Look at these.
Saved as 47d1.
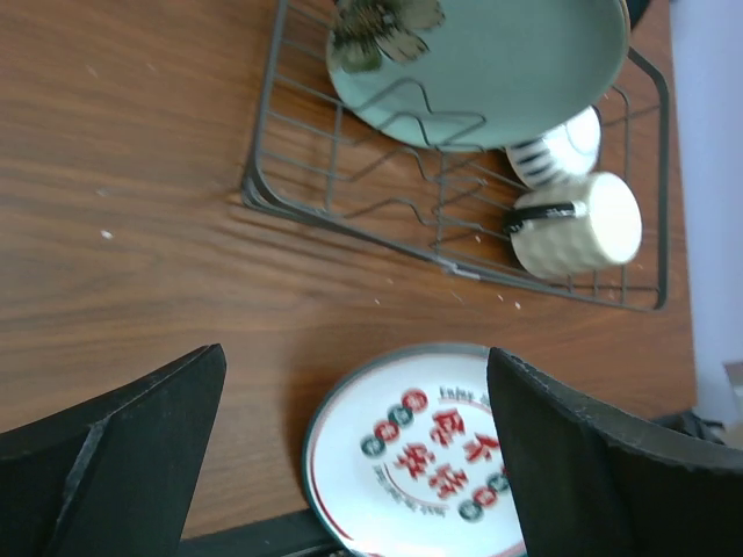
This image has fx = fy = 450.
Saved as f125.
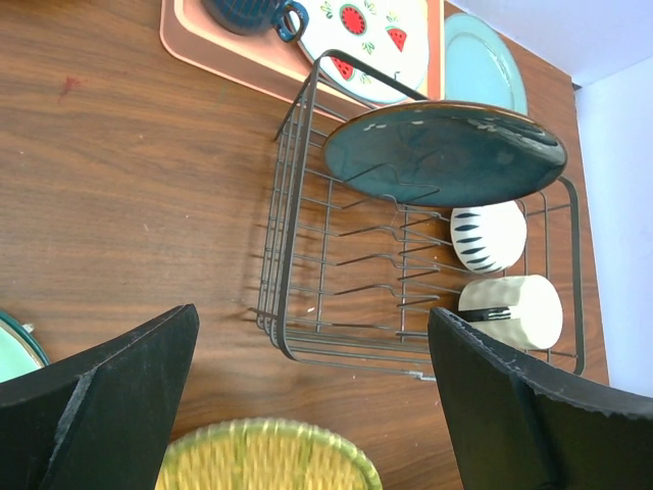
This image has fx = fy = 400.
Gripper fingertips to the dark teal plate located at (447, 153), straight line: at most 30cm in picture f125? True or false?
True

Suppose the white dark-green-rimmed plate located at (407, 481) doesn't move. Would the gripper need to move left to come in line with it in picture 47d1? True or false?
False

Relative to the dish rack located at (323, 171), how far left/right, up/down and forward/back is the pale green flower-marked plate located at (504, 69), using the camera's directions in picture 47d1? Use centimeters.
Right by 13.1cm, up by 6.0cm and back by 4.8cm

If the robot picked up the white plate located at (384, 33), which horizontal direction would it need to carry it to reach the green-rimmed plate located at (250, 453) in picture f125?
Left

